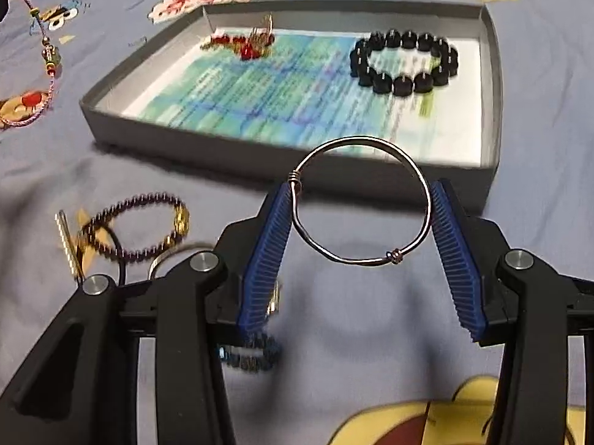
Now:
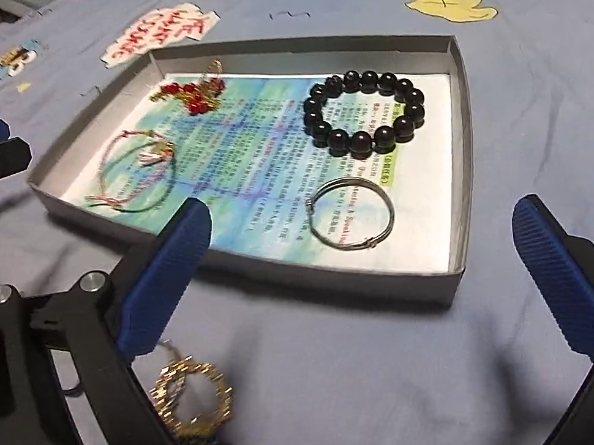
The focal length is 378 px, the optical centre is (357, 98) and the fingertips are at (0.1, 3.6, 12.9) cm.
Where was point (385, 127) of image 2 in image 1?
[424, 73]
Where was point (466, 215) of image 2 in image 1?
[497, 132]
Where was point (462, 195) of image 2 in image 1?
[493, 118]
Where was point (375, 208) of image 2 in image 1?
[415, 133]
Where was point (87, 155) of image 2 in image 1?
[138, 90]
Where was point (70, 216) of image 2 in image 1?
[123, 136]
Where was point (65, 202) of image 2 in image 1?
[117, 124]
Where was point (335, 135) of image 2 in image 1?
[380, 78]
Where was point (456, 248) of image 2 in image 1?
[489, 153]
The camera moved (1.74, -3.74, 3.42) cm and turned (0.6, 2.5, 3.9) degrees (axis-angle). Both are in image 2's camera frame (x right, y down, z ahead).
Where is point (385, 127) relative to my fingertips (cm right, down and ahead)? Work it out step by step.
Match in image 1: (424, 73)
Lens distortion: small
Corrected for the turn = (424, 73) rotated by (-0.6, -2.5, -3.9) degrees = (405, 73)
Disparity in y = 73 − 127 = -54 px
Pixels from centre = 73 − 98 = -25 px
Depth = (focal length × move down − pixels from centre × move ahead) ÷ disparity = (378 × (-3.74) − (-25) × 3.42) ÷ (-54) = (-1413.72 − (-85.5)) ÷ (-54) = -1328.22 ÷ (-54) = 24.6 cm
Right of the camera = (x − centre x) × depth ÷ focal length = (385 − 357) × 24.6 ÷ 378 = 1.8 cm
Down from the camera = (y − centre y) × depth ÷ focal length = (127 − 98) × 24.6 ÷ 378 = 1.9 cm
From the fingertips = (right, down, depth) − fingertips = (1.8, 1.9, 24.6) − (0.1, 3.6, 12.9) = (1.7, -1.7, 11.7) cm
Is that point where the fingertips would close? no
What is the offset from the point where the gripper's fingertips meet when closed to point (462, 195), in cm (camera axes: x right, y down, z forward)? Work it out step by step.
Match in image 1: (493, 118)
Lens distortion: small
Corrected for the turn = (493, 118) rotated by (-0.6, -2.5, -3.9) degrees = (476, 113)
Disparity in y = 113 − 195 = -82 px
Pixels from centre = 113 − 98 = 15 px
Depth = (focal length × move down − pixels from centre × move ahead) ÷ disparity = (378 × (-3.74) − 15 × 3.42) ÷ (-82) = (-1413.72 − 51.3) ÷ (-82) = -1465.02 ÷ (-82) = 17.9 cm
Right of the camera ≈ 5.2 cm
Down from the camera ≈ 4.8 cm
From the fingertips = (right, down, depth) − fingertips = (5.2, 4.8, 17.9) − (0.1, 3.6, 12.9) = (5.1, 1.2, 5.0) cm
Is that point where the fingertips would close? no
